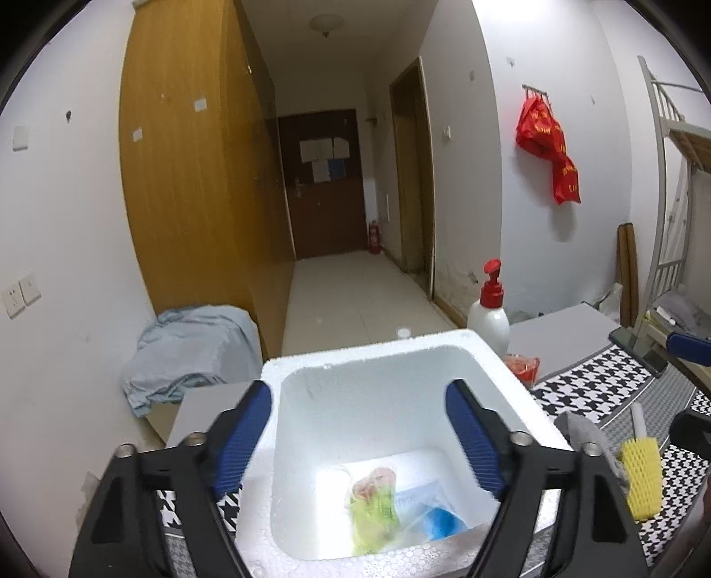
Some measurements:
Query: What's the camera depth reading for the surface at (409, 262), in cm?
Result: 285.2 cm.
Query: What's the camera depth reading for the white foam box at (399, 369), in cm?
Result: 21.5 cm.
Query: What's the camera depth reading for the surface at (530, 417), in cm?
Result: 13.2 cm.
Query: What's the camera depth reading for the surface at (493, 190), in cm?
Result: 118.4 cm.
